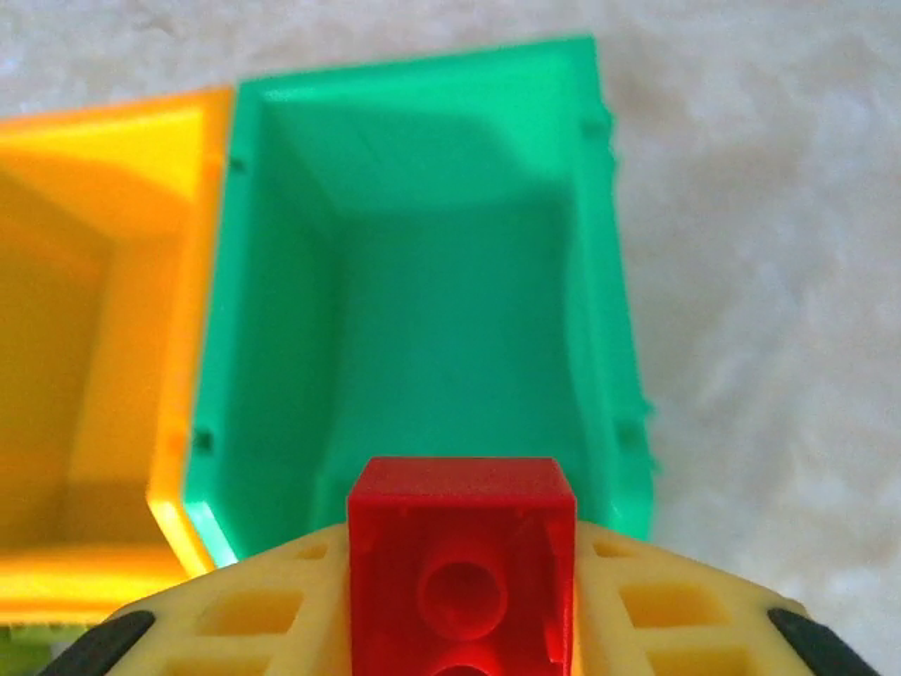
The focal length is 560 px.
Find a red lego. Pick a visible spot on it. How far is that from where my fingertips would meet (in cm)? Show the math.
Where the fingertips would meet: at (454, 553), depth ≈ 9.3 cm
Red lego: at (465, 541), depth ≈ 7.5 cm
Forward = object depth - fingertip depth = 7.5 - 9.3 = -1.8 cm
Right of the fingertips ≈ 0.1 cm
Down from the fingertips ≈ -0.9 cm
Distance = √(forward² + right² + down²) = √((-1.8)² + 0.1² + (-0.9)²) = 2.0 cm
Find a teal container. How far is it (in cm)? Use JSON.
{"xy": [420, 289], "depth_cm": 23.8}
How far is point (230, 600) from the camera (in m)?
0.069
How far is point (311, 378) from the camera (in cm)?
21.2
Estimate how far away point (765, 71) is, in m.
0.243
